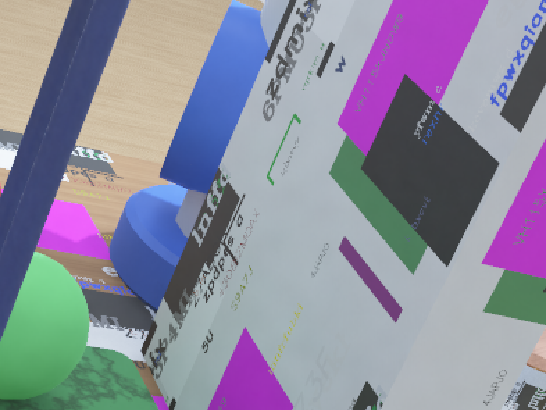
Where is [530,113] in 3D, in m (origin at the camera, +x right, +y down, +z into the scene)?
(0.087, -0.031, 0.515)

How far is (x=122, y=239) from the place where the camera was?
823 mm

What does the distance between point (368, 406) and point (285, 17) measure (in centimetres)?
20.6

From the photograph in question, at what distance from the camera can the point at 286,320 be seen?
2.065 feet

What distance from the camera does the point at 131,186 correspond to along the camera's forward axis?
0.954 meters

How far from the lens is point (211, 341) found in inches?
26.98

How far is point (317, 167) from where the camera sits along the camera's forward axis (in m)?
0.633

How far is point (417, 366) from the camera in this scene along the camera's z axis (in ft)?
1.811

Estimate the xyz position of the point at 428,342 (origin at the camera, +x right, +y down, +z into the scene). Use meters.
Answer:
(0.057, 0.050, 0.548)

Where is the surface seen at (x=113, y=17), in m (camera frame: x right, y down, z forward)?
(-0.037, -0.043, 0.345)

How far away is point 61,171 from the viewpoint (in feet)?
1.180

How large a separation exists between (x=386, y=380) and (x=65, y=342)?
151 mm

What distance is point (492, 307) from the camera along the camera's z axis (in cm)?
55.1

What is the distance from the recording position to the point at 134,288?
808mm
